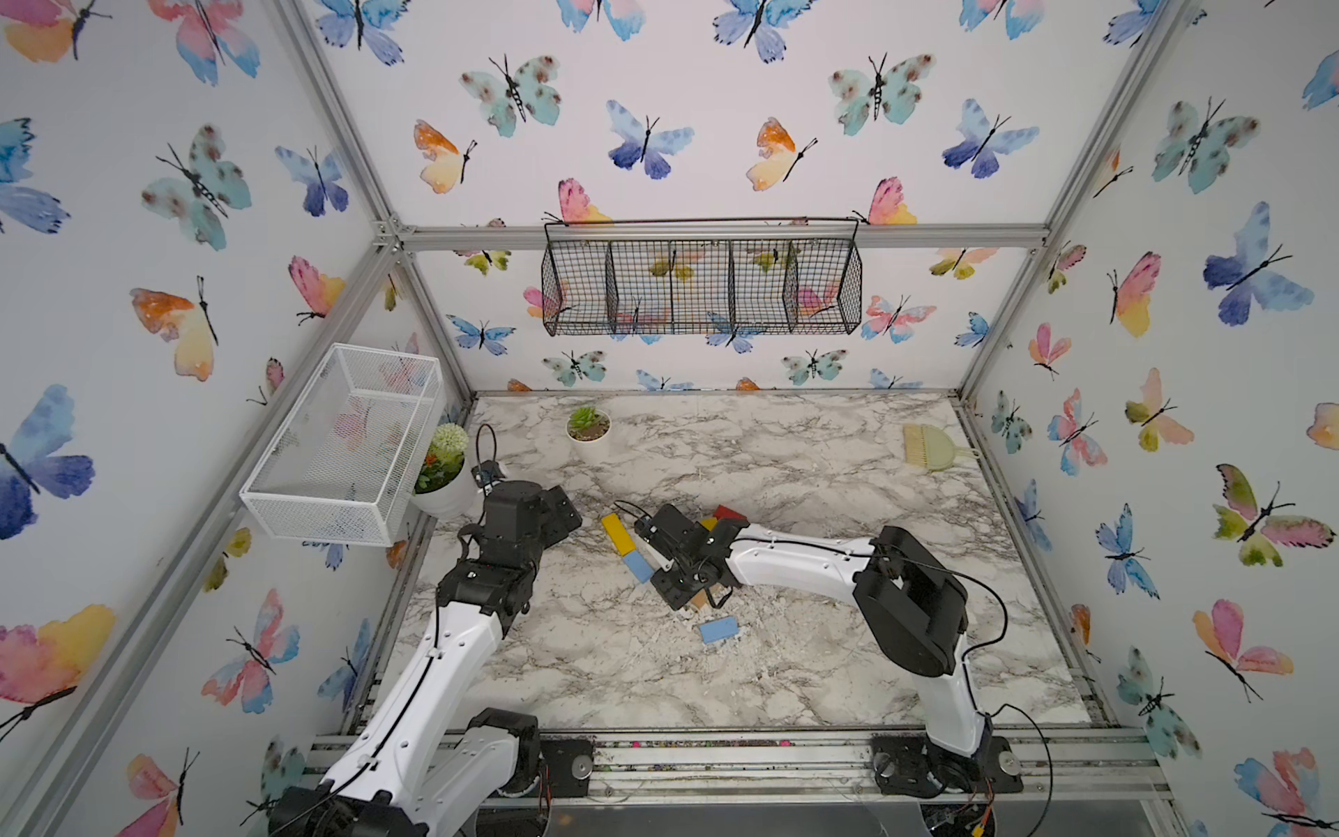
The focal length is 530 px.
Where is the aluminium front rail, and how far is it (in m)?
(1128, 764), 0.768 m
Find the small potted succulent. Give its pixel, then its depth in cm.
(588, 428), 105.6 cm
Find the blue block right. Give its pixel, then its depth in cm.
(723, 628), 88.0 cm
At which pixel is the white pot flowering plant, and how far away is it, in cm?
(445, 482), 95.9 cm
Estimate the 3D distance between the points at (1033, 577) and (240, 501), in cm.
121.1
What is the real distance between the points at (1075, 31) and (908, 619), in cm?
86.3
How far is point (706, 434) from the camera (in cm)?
116.0
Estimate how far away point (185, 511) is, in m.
0.57
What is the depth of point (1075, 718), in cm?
80.1
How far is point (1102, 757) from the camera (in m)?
0.78
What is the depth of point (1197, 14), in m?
0.69
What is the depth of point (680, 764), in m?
0.77
